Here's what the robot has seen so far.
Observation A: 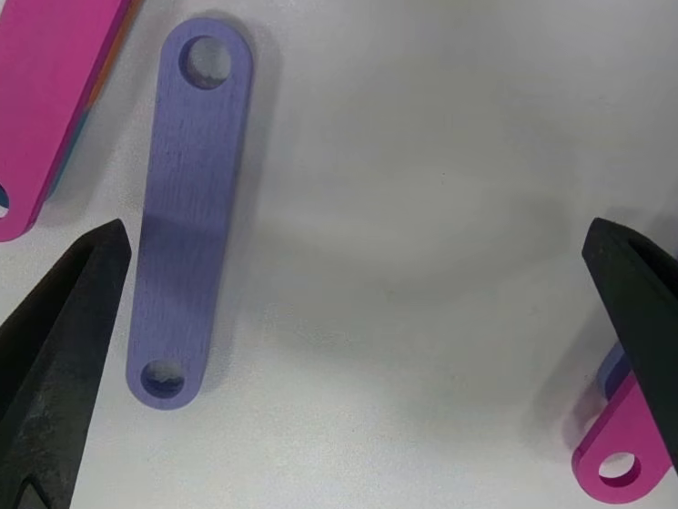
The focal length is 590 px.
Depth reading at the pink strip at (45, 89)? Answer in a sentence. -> Its depth is about 11.4 centimeters.
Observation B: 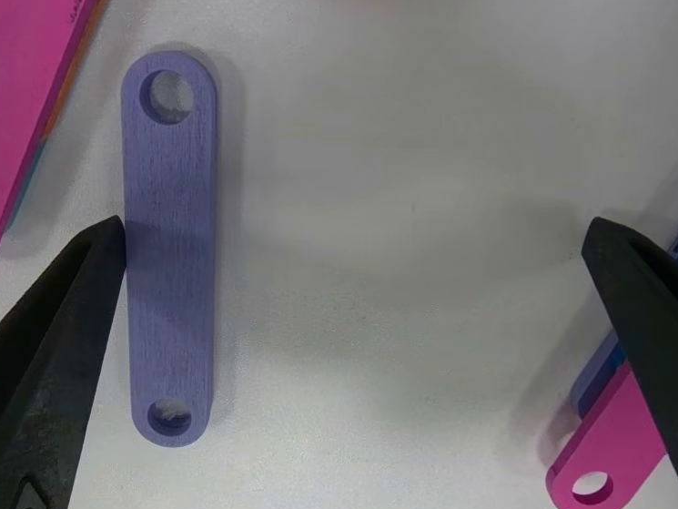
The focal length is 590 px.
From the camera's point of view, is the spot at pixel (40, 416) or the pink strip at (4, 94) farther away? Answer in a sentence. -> I'd go with the pink strip at (4, 94).
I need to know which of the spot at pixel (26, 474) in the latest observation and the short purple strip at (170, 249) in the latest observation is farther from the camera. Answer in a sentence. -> I'd go with the short purple strip at (170, 249) in the latest observation.
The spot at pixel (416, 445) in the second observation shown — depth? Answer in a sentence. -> Its depth is about 14.5 centimeters.
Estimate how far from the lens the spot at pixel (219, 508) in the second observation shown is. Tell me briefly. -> About 14.9 centimeters.
